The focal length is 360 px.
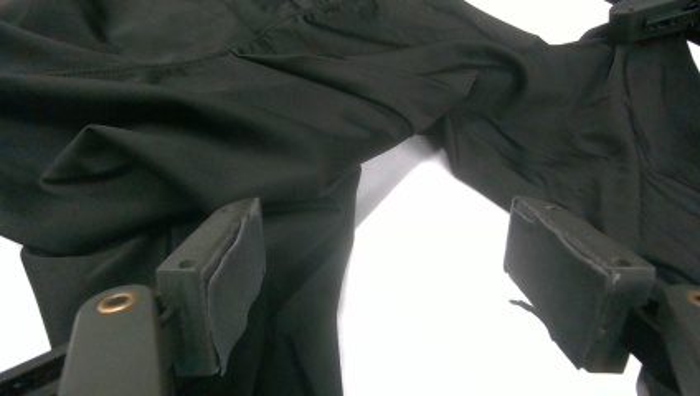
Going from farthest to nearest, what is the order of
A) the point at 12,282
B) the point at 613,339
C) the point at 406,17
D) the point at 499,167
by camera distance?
the point at 406,17
the point at 499,167
the point at 12,282
the point at 613,339

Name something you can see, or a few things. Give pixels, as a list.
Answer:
- shorts (248,99)

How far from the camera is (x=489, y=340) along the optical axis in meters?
0.153

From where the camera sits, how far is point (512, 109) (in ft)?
0.773

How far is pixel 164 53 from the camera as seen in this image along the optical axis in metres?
0.209

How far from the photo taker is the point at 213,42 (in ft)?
0.730

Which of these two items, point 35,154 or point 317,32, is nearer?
point 35,154

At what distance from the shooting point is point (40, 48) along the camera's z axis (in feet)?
0.614

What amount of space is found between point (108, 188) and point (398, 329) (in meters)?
0.136

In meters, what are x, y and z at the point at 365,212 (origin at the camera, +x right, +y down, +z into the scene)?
(0.008, 0.007, 0.178)

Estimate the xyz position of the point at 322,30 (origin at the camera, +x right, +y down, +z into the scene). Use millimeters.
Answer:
(-19, -117, 249)

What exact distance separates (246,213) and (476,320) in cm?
11.7

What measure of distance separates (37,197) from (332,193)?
12.3 cm

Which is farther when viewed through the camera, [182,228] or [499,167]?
[499,167]

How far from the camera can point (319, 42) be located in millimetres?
242

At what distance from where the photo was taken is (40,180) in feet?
0.484

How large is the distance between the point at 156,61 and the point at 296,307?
0.539 feet

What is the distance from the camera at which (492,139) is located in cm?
22.0
